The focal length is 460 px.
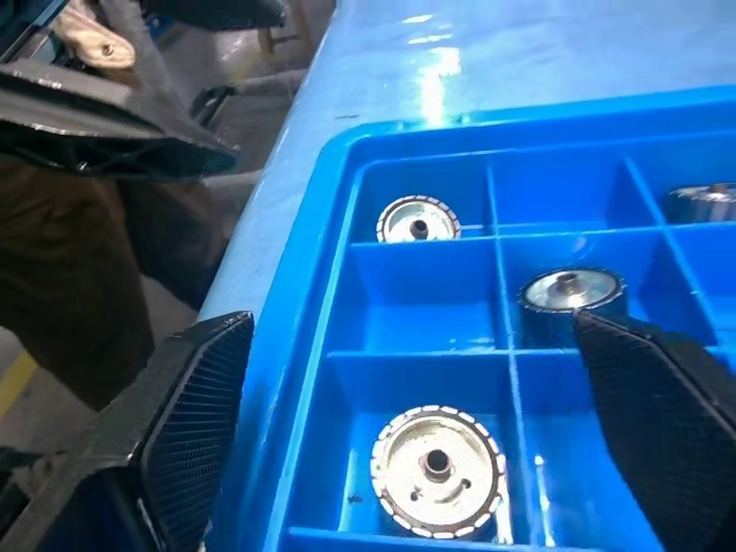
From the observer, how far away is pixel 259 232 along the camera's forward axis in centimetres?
24.3

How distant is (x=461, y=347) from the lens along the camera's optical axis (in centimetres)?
17.6

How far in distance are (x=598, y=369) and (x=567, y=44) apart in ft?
1.160

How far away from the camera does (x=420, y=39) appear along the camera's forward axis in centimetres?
41.8

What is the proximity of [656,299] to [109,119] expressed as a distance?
176mm

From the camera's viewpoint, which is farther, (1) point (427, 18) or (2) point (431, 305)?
(1) point (427, 18)

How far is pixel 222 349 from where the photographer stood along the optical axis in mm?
84

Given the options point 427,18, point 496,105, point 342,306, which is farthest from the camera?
point 427,18

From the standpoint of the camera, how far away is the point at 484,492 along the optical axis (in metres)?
0.122

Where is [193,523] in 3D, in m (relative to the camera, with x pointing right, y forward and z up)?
(-0.026, 0.070, -0.038)

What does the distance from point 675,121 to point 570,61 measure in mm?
194

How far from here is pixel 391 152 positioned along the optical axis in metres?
0.199

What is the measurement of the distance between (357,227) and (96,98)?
0.341 feet

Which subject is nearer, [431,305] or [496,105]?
[431,305]

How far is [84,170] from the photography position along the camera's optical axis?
10.8 centimetres

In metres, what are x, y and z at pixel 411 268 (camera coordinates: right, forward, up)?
(0.018, 0.176, 0.004)

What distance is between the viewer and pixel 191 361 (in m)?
0.074

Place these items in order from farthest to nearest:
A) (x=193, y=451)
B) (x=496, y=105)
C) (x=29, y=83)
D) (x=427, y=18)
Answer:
1. (x=427, y=18)
2. (x=496, y=105)
3. (x=29, y=83)
4. (x=193, y=451)

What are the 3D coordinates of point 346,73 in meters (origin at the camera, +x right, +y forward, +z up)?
(-0.014, 0.387, 0.175)

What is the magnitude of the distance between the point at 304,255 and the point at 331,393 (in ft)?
0.151

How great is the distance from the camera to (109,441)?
0.060 metres

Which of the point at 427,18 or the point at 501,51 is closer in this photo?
the point at 501,51

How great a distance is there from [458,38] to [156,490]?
437 millimetres
